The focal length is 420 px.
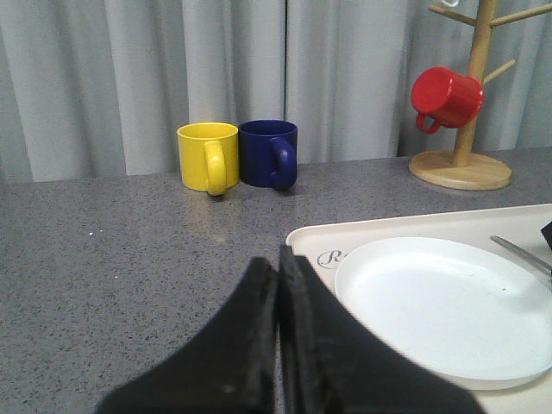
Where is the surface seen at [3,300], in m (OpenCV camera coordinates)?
(-0.252, 0.104, 0.393)

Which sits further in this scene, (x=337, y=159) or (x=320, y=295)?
(x=337, y=159)

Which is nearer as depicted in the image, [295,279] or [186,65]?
[295,279]

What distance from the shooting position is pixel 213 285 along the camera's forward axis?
40.9 centimetres

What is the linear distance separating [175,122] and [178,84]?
0.060 m

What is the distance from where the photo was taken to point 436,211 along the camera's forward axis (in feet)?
1.805

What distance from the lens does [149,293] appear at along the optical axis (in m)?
0.399

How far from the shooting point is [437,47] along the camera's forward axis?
699 mm

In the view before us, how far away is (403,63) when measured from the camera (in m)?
0.675

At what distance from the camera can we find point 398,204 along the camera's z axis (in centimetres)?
57.0

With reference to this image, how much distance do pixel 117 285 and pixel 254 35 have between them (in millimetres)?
408

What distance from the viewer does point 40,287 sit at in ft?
1.345

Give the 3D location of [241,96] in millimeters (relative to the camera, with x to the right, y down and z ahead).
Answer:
(-56, -148, 681)

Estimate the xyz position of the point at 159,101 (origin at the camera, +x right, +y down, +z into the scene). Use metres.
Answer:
(-0.181, -0.133, 0.651)

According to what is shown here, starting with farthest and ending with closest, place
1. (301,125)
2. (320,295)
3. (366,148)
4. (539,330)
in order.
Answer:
(366,148)
(301,125)
(539,330)
(320,295)

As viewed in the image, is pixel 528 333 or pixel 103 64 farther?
pixel 103 64

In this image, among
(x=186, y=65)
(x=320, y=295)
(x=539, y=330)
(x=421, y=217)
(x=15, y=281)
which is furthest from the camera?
(x=186, y=65)

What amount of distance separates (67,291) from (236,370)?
39.8 centimetres

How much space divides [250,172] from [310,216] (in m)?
0.133

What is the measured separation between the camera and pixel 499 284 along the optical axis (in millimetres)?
399

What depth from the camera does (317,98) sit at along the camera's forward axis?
27.03 inches

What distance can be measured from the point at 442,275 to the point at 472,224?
0.127 meters
